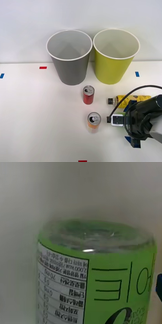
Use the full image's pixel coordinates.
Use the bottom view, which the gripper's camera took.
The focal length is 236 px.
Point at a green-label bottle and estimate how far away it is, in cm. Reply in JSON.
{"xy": [92, 311], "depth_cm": 10.4}
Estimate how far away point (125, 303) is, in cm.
10.6
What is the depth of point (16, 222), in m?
0.150
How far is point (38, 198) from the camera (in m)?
0.149
